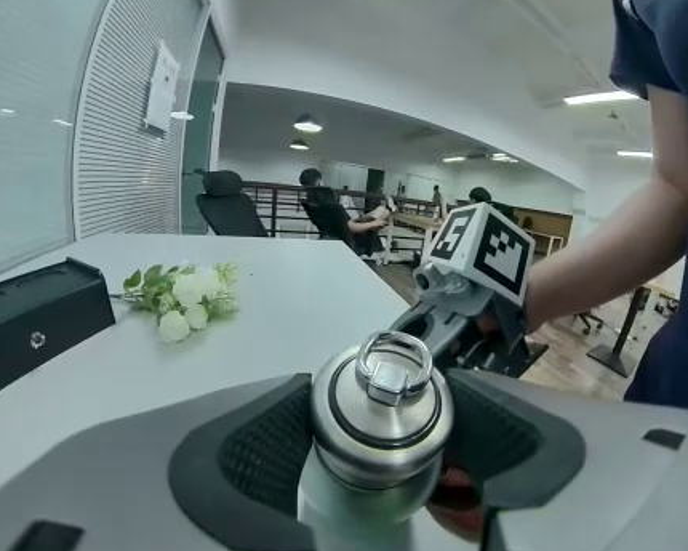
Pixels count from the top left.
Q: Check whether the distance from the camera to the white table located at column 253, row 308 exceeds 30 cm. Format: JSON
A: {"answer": true}
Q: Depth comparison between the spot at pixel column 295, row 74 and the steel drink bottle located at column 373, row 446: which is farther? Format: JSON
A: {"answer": "spot at pixel column 295, row 74"}
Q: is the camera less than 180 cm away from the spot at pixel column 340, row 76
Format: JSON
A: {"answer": false}
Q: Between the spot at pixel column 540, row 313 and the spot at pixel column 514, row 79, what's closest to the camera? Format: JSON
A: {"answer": "spot at pixel column 540, row 313"}
